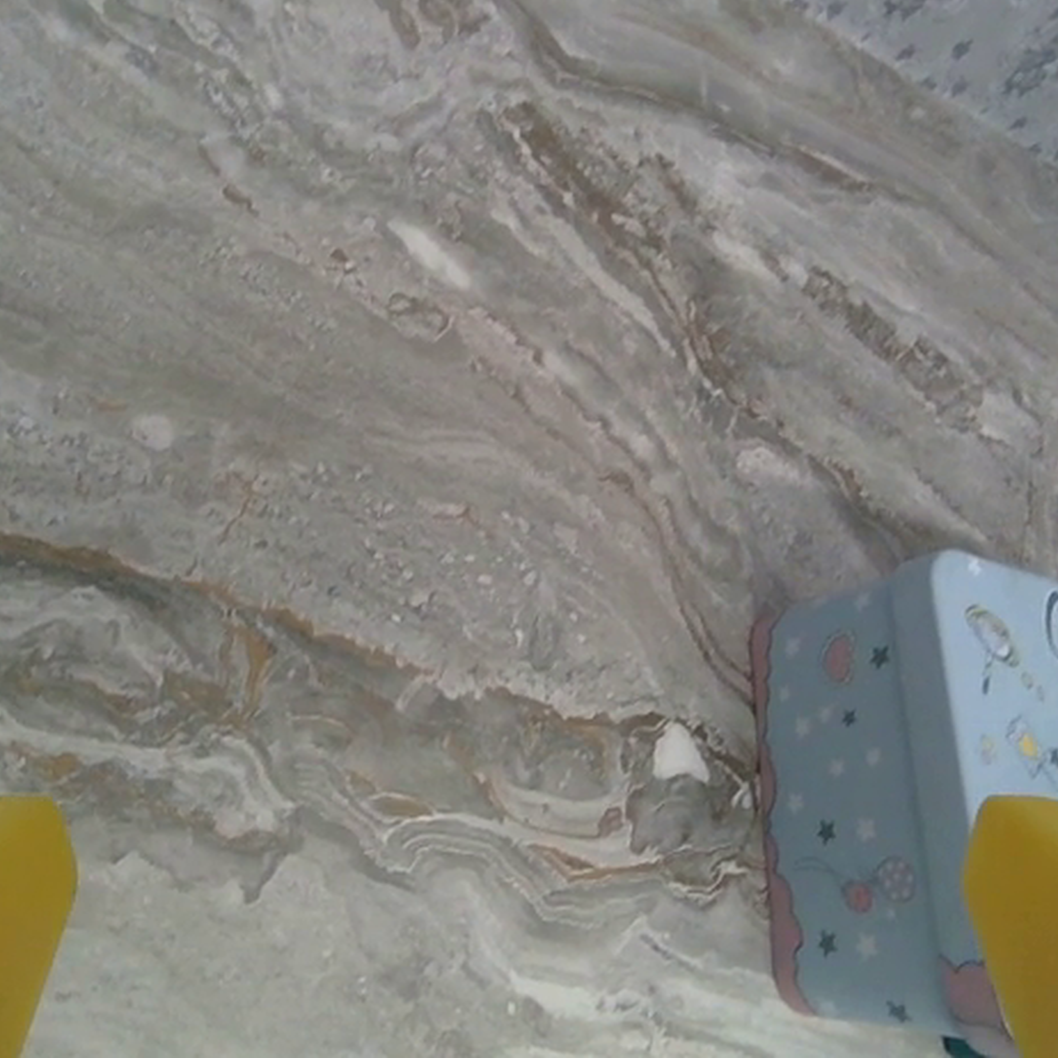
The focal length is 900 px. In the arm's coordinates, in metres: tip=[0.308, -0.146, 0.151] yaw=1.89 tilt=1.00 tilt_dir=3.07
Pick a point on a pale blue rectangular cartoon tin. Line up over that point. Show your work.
Pale blue rectangular cartoon tin: pixel (928, 692)
Going straight down, the gripper lands at: (205, 896)
Error right in the image ≈ 0.168 m
Error up in the image ≈ 0.052 m
Image right, in the arm's axes = (cos(yaw), sin(yaw)) = (cos(1.89), sin(1.89)) = (-0.314, 0.949)
Image up, in the arm's axes = (-sin(yaw), cos(yaw)) = (-0.949, -0.314)
Move = error right × image right + error up × image up = 0.168 × (-0.314, 0.949) + 0.052 × (-0.949, -0.314) = (-0.102, 0.143) m
Goal = tip + move = (0.308, -0.146) + (-0.102, 0.143) = (0.206, -0.003) m
Distance to move = √((-0.102)² + 0.143²) = 0.176 m
Lined up to begin with (within 0.02 m)? 0.176 ≥ 0.02, so no
